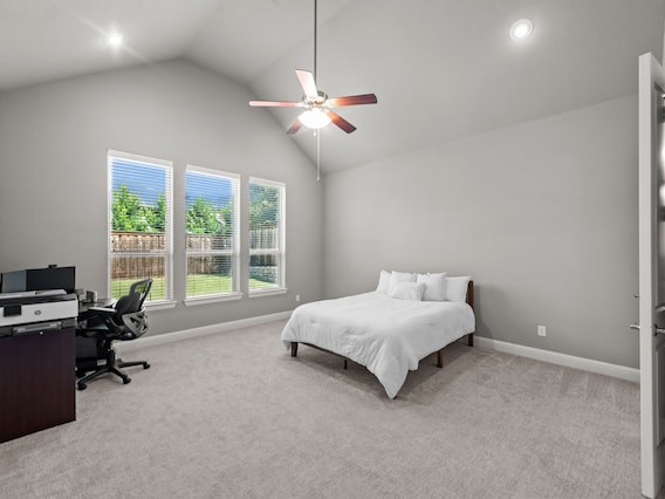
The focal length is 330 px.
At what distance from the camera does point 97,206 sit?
12.6 feet

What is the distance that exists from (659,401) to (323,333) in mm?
2438

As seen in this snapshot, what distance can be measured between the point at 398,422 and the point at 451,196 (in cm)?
315

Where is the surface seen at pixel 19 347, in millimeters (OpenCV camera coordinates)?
(-2157, 672, 2263)

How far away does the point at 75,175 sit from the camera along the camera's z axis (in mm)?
3676

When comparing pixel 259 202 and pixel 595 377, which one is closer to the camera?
pixel 595 377

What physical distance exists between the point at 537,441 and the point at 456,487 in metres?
0.83

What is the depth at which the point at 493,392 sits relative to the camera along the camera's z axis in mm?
2971

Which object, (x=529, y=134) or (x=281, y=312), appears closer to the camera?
(x=529, y=134)

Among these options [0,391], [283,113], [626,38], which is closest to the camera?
[0,391]

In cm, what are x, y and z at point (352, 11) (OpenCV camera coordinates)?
(22, -255, 357)

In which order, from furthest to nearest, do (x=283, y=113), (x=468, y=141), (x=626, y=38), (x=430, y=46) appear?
1. (x=283, y=113)
2. (x=468, y=141)
3. (x=430, y=46)
4. (x=626, y=38)

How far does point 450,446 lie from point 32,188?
4.49m

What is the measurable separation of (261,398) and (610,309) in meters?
3.55

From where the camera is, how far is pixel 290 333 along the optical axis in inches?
148

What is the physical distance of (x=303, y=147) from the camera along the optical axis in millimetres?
5957

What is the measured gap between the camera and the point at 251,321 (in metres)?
5.31

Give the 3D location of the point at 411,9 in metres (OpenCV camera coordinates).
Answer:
(0.78, -2.38, 3.33)

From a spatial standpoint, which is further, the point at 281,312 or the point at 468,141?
the point at 281,312

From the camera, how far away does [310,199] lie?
6197 mm

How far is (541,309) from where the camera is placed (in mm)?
3862

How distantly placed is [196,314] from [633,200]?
524 centimetres

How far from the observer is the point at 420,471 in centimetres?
193
